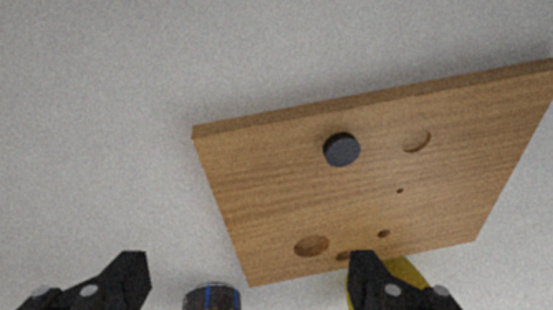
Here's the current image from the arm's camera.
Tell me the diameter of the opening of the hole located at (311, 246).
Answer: 29 mm.
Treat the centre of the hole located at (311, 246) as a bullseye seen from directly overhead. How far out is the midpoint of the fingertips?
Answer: 99 mm.
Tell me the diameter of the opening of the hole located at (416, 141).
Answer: 18 mm.
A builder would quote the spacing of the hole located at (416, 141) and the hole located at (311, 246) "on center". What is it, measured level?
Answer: 110 mm.
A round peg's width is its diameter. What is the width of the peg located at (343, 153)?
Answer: 20 mm.
